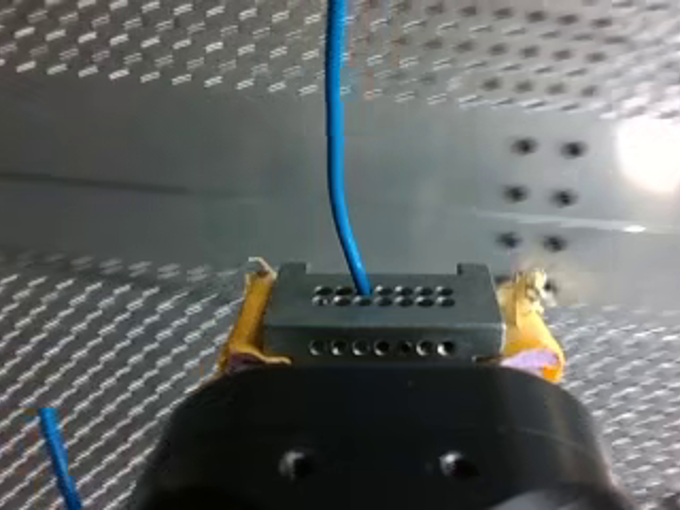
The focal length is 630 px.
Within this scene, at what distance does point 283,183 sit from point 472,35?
0.151 metres

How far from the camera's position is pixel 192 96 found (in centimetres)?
41.2

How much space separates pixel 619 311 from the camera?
420mm

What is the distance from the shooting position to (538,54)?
38.4 cm

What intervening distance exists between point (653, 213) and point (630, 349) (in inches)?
3.74

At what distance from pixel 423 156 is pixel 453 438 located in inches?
13.60

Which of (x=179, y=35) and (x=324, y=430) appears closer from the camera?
(x=324, y=430)

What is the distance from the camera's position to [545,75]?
0.387 metres

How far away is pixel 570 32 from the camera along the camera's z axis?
0.379m

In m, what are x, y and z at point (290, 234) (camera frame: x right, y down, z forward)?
(-0.033, -0.014, 0.430)

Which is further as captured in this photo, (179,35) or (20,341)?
(20,341)

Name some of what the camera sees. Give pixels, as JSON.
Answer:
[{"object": "thin blue cable", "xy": [336, 128]}]

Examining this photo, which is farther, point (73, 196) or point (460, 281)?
point (73, 196)

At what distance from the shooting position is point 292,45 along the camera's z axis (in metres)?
0.398

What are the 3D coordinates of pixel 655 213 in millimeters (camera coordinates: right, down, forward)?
(204, -27, 401)

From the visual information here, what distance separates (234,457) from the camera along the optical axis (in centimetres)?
7.4

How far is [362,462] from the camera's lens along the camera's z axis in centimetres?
7.3

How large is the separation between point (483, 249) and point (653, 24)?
0.169 m
